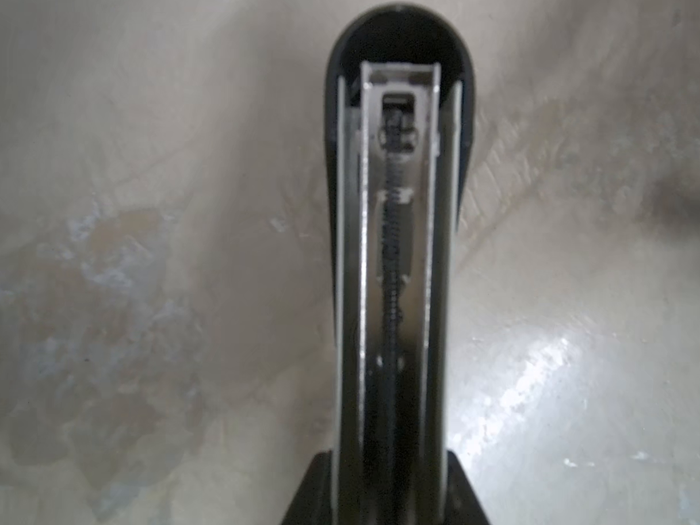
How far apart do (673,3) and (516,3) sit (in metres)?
0.055

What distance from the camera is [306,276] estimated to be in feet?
0.404

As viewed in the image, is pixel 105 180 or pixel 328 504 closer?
pixel 328 504

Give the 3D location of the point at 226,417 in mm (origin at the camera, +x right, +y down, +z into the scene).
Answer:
(-38, 45, 127)

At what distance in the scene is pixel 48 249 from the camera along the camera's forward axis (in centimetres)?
12.1

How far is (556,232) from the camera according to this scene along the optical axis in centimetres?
12.4

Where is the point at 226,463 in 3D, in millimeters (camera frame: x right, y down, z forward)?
(-38, 59, 128)

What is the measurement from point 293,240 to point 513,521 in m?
0.119

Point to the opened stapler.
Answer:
(400, 206)

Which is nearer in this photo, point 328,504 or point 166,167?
point 328,504

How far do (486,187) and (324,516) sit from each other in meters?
0.096

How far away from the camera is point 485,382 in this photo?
0.128 metres

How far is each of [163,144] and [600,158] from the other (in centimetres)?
13.8

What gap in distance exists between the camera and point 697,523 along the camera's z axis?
13.5 cm

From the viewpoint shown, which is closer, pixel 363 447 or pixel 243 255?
pixel 363 447

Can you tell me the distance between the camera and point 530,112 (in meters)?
0.120

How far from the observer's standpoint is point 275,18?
0.116 metres

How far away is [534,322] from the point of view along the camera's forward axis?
0.414 feet
